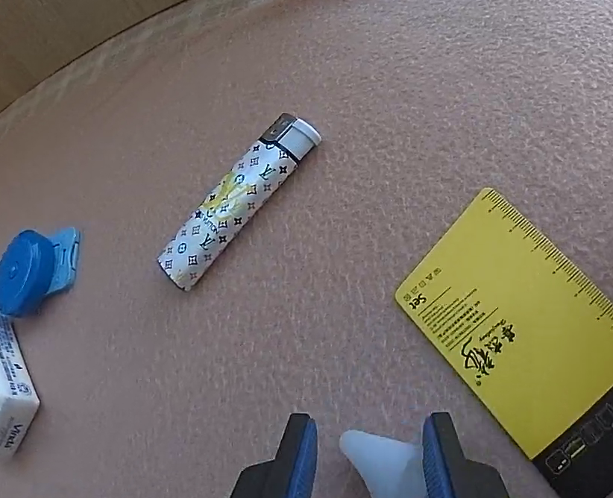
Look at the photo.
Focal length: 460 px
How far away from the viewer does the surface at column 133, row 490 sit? around 16.3cm
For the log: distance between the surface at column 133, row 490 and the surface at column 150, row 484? around 1.1cm
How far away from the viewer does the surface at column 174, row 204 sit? around 20.7cm
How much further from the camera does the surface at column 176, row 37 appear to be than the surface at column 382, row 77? around 9.1cm
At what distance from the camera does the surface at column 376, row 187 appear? around 16.4cm
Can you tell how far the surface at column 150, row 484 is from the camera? around 16.0cm
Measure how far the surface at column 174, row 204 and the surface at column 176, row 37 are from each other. around 14.0cm
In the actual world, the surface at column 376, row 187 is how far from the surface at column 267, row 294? around 5.5cm
